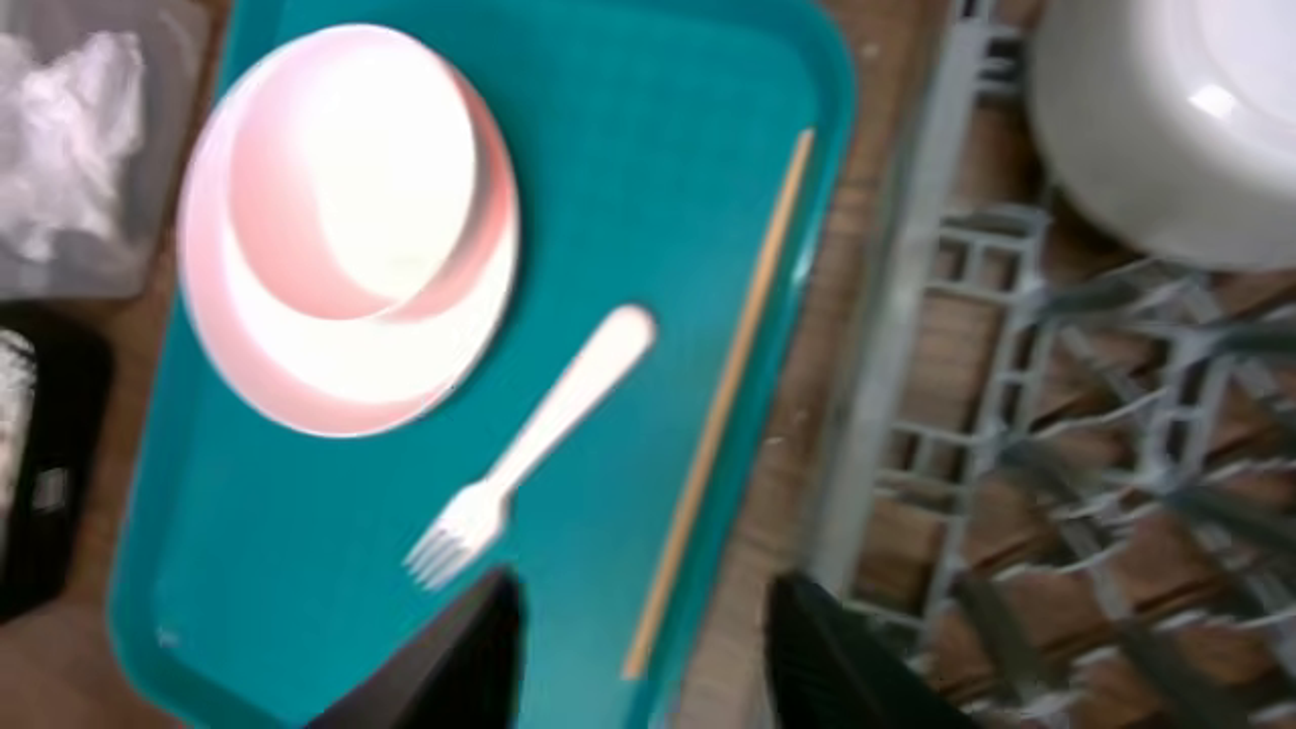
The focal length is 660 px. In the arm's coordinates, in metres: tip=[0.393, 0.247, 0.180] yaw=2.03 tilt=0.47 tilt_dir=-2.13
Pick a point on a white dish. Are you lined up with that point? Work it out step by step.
White dish: at (1195, 102)
Spot straight below the gripper: (753, 439)
Error right in the image ≈ 0.109 m
Error up in the image ≈ 0.094 m
Image right, in the arm's axes = (cos(yaw), sin(yaw)) = (cos(2.03), sin(2.03)) = (-0.443, 0.896)
Image up, in the arm's axes = (-sin(yaw), cos(yaw)) = (-0.896, -0.443)
Move = error right × image right + error up × image up = 0.109 × (-0.443, 0.896) + 0.094 × (-0.896, -0.443) = (-0.133, 0.056) m
Target = tip + move = (0.393, 0.247) + (-0.133, 0.056) = (0.260, 0.303) m
Distance to move = √((-0.133)² + 0.056²) = 0.144 m
Lined up (within 0.02 m)? 0.144 ≥ 0.02, so no
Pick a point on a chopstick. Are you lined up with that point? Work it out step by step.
Chopstick: at (730, 385)
Spot straight below the gripper: (753, 439)
Error right in the image ≈ -0.010 m
Error up in the image ≈ 0.020 m
Image right, in the arm's axes = (cos(yaw), sin(yaw)) = (cos(2.03), sin(2.03)) = (-0.443, 0.896)
Image up, in the arm's axes = (-sin(yaw), cos(yaw)) = (-0.896, -0.443)
Move = error right × image right + error up × image up = -0.010 × (-0.443, 0.896) + 0.020 × (-0.896, -0.443) = (-0.013, -0.018) m
Target = tip + move = (0.393, 0.247) + (-0.013, -0.018) = (0.380, 0.229) m
Distance to move = √((-0.013)² + (-0.018)²) = 0.022 m
Lined up (within 0.02 m)? 0.022 ≥ 0.02, so no
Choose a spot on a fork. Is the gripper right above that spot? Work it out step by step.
Fork: at (537, 434)
Spot straight below the gripper: (753, 439)
Error right in the image ≈ -0.093 m
Error up in the image ≈ -0.003 m
Image right, in the arm's axes = (cos(yaw), sin(yaw)) = (cos(2.03), sin(2.03)) = (-0.443, 0.896)
Image up, in the arm's axes = (-sin(yaw), cos(yaw)) = (-0.896, -0.443)
Move = error right × image right + error up × image up = -0.093 × (-0.443, 0.896) + (-0.003) × (-0.896, -0.443) = (0.044, -0.082) m
Target = tip + move = (0.393, 0.247) + (0.044, -0.082) = (0.437, 0.165) m
Distance to move = √(0.044² + (-0.082)²) = 0.093 m
Lined up (within 0.02 m)? 0.093 ≥ 0.02, so no
